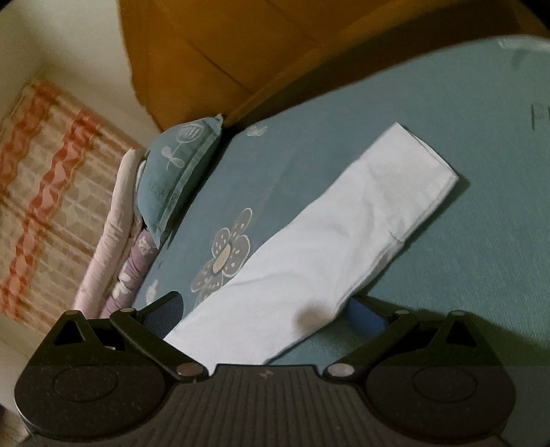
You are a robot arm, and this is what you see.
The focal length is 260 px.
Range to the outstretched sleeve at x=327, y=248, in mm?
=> The camera is 174 millimeters from the outstretched sleeve at x=327, y=248.
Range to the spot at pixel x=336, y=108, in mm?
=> The camera is 296 millimeters from the spot at pixel x=336, y=108.
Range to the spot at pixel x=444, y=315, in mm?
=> The camera is 92 millimeters from the spot at pixel x=444, y=315.
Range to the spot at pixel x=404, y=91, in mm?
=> The camera is 193 millimeters from the spot at pixel x=404, y=91.
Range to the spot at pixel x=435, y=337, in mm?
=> The camera is 63 millimeters from the spot at pixel x=435, y=337.
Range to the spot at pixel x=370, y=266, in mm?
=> The camera is 137 millimeters from the spot at pixel x=370, y=266.
